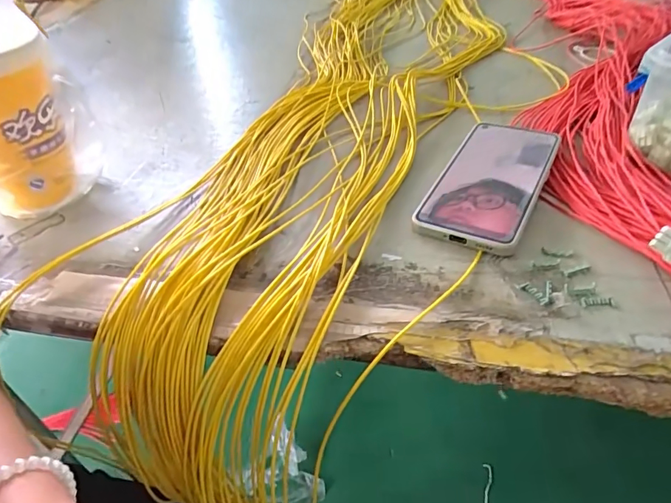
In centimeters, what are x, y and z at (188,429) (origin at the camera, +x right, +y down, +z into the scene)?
(-8.8, 10.7, 27.9)

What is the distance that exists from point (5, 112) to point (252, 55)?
79.2cm

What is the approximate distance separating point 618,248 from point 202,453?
30.5 cm

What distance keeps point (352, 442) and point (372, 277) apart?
776 millimetres

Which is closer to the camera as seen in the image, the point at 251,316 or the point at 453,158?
the point at 251,316

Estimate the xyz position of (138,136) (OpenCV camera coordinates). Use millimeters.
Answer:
(-217, -127, 509)

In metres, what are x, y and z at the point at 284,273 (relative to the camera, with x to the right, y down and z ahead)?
(-0.033, 0.014, 0.298)

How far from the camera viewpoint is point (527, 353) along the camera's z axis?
26.1 cm

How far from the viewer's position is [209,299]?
0.919ft

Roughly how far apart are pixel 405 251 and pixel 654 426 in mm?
868

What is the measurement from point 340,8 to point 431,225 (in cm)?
53.9

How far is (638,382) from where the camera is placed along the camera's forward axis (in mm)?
245

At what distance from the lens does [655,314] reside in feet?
0.911

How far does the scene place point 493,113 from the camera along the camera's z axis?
47.1 cm

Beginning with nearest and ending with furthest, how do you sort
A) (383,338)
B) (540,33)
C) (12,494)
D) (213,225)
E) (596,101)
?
(12,494)
(383,338)
(213,225)
(596,101)
(540,33)

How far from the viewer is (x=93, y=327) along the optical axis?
11.28 inches

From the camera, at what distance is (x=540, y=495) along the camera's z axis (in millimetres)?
922

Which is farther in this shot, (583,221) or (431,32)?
(431,32)

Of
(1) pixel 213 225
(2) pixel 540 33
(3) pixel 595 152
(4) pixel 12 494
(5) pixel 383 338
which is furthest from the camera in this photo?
(2) pixel 540 33

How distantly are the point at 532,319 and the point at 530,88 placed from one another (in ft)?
1.188

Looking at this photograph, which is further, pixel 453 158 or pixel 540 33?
pixel 540 33

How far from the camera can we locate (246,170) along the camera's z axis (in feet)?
1.320

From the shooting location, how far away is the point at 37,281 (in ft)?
1.032
